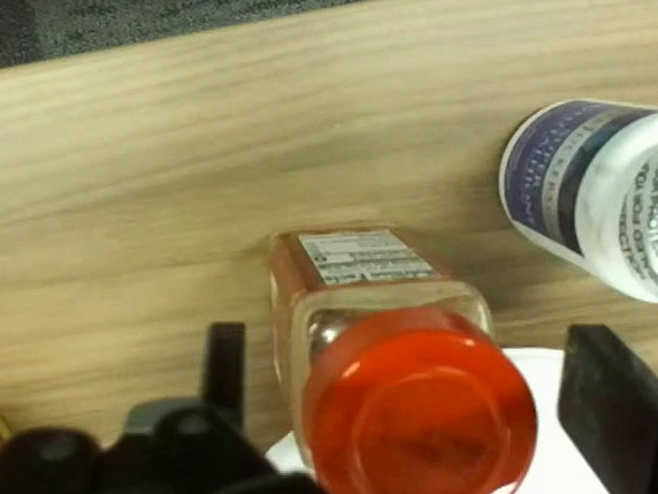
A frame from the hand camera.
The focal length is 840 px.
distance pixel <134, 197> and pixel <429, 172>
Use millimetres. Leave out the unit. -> 89
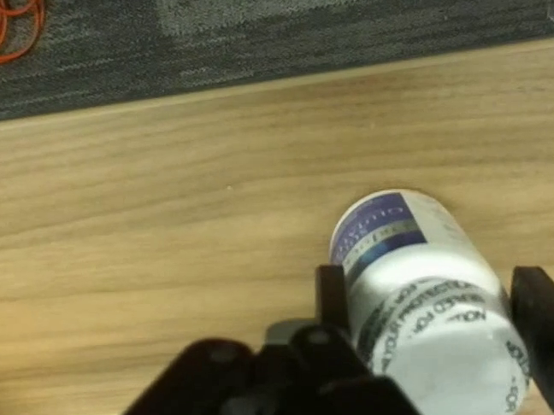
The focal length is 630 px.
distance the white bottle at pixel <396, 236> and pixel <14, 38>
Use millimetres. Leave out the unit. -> 1278
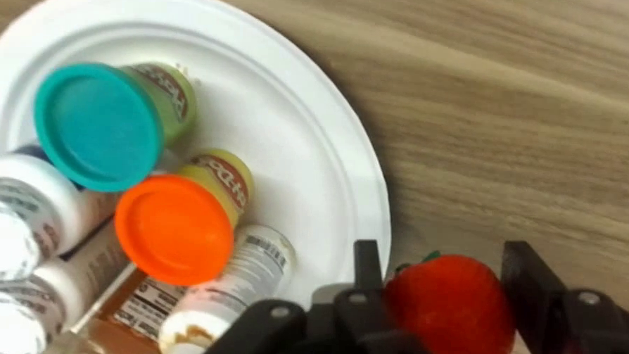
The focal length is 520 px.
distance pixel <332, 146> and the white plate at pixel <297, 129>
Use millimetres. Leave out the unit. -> 23
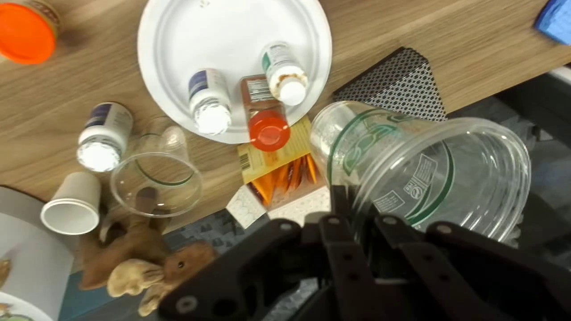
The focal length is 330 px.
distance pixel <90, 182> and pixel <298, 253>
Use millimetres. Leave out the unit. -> 421
